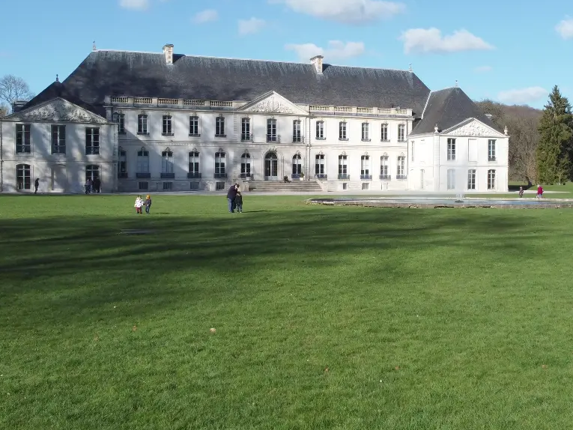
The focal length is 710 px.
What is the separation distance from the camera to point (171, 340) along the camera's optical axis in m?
7.66

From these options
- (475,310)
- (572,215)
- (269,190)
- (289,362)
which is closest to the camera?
(289,362)

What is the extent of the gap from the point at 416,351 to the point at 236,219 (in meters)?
16.8

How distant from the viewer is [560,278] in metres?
11.1

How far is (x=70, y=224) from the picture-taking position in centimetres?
2101

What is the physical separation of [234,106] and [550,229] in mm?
38655

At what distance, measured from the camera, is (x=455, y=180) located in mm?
54310

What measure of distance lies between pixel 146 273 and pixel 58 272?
4.72 feet

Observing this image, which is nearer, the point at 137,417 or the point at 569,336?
the point at 137,417

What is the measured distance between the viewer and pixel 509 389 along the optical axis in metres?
5.99

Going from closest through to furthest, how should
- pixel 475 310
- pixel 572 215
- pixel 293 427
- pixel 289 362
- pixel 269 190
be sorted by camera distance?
pixel 293 427
pixel 289 362
pixel 475 310
pixel 572 215
pixel 269 190

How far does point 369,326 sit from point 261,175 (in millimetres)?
48502

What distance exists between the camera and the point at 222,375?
6.49 m

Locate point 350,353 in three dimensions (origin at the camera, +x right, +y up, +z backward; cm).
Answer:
(65, -140, -714)

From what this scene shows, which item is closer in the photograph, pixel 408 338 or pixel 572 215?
pixel 408 338

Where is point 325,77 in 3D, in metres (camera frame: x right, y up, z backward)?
(3.31, 11.67, -59.70)

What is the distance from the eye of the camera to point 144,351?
7.26 m

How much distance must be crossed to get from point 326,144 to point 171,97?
1274cm

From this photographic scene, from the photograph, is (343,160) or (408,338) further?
(343,160)

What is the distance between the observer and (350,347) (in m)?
7.32

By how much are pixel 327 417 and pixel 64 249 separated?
10722mm

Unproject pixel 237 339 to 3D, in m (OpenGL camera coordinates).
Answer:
(-0.52, -1.34, -7.67)

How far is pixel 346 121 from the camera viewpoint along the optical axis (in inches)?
2268
